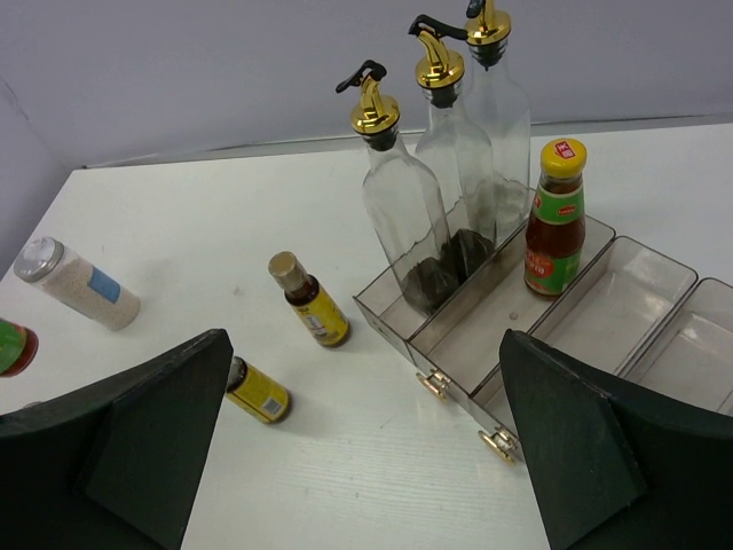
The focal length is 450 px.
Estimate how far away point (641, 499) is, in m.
0.070
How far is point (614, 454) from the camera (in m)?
0.078
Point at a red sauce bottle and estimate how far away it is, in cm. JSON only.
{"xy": [556, 229], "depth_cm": 38.8}
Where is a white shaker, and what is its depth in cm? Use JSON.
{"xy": [47, 264], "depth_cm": 51.3}
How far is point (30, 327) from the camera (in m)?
0.680
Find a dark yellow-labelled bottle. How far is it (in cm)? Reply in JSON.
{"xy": [253, 390], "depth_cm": 43.1}
